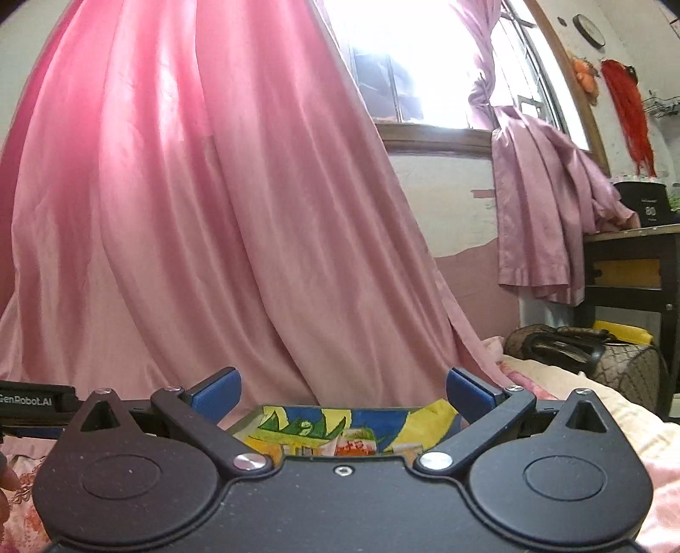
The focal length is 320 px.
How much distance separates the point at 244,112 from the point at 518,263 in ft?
2.21

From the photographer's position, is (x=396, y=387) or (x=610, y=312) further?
(x=610, y=312)

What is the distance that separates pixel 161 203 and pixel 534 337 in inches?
31.32

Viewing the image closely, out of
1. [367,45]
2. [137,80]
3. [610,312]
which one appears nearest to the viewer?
[137,80]

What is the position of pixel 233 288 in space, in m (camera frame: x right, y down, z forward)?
(-0.204, -0.009, 0.566)

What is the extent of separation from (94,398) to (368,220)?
1.578 feet

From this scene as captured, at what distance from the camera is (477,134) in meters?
0.69

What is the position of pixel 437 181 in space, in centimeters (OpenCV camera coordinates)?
(21.6, -25.7, 67.9)

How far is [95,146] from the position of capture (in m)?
0.49

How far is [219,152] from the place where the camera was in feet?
1.65

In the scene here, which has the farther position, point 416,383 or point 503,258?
point 503,258

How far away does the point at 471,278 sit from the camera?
2.265 ft

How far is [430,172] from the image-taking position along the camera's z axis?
0.68 meters

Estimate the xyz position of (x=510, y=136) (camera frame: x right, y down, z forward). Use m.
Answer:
(0.423, -0.395, 0.650)

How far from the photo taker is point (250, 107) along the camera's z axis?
0.48 m

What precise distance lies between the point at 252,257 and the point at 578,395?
0.49m

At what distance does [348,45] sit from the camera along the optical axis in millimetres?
687

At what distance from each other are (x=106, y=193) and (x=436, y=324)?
2.044 feet

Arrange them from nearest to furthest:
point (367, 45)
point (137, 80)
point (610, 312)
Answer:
point (137, 80)
point (610, 312)
point (367, 45)

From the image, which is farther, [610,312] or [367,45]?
[367,45]

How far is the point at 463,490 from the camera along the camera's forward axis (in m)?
0.05

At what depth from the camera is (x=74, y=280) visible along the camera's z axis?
501 mm

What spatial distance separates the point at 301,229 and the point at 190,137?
13.53 inches
